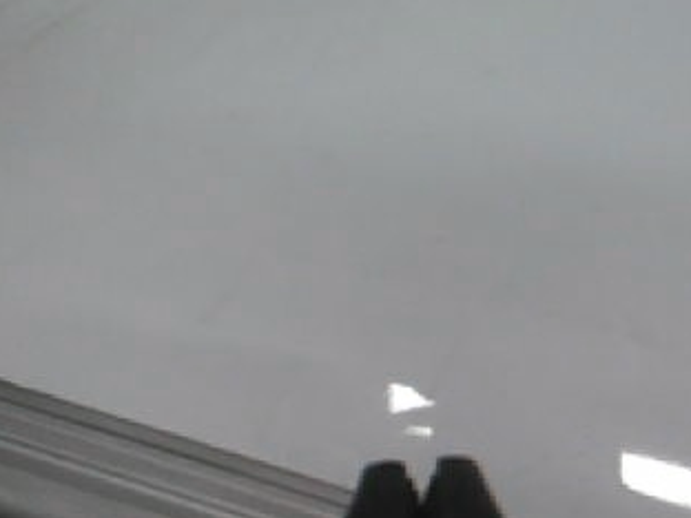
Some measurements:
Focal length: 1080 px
<question>So how far is the surface at [685, 76] from the surface at [530, 142]? [centimeters]</question>
<answer>2.8</answer>
<question>Camera distance of the surface at [530, 142]? [centimeters]</question>
<answer>17.6</answer>
<question>Where along the depth axis is the surface at [685, 76], counting from the camera? [centimeters]</question>
<answer>17.4</answer>
<question>What depth does the camera see the surface at [514, 503] at? [centimeters]</question>
<answer>17.3</answer>
<question>Now find how far the surface at [508, 167] is from the surface at [636, 91]. [centimeters]</question>
<answer>2.4</answer>
<question>Give the depth of the surface at [508, 167] relative to the camera. [centimeters]</question>
<answer>17.6</answer>
<question>What's the z-distance of the surface at [636, 91] from the camera? [centimeters]</question>
<answer>17.4</answer>
